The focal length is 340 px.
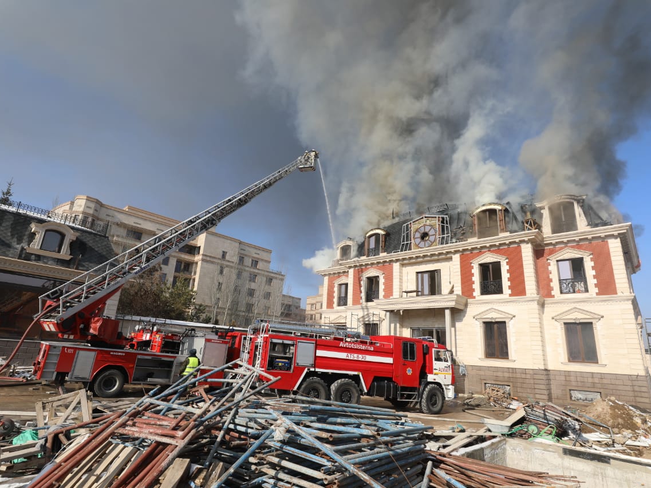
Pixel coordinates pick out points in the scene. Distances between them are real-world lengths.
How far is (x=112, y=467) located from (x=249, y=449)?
1757 mm

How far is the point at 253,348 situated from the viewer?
1255 centimetres

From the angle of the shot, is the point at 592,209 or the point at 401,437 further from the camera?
the point at 592,209

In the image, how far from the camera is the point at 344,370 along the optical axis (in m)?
12.9

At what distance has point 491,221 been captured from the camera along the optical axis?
2337 centimetres

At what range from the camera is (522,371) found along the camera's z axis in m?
19.6

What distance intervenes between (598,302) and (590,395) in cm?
503

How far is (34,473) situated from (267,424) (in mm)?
4039

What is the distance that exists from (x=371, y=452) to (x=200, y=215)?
1316 centimetres

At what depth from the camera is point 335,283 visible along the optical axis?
30.2 meters

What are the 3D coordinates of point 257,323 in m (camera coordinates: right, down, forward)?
(-2.88, 3.40, 14.33)

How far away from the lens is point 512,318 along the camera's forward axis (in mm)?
20681

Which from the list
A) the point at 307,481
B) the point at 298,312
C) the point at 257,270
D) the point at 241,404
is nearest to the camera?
the point at 307,481

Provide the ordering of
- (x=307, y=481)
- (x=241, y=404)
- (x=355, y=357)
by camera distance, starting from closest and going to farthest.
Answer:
(x=307, y=481)
(x=241, y=404)
(x=355, y=357)

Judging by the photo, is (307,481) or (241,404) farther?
(241,404)

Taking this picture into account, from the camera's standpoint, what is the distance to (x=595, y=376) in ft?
59.2

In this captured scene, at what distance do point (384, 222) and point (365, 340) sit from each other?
60.3 ft

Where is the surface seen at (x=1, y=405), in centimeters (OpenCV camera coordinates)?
(-978, 488, 1013)

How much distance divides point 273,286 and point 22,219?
42.6 m

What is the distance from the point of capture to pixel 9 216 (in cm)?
1954

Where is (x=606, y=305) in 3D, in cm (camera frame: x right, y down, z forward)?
(1542, 338, 1851)

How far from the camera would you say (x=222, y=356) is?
13.9 meters
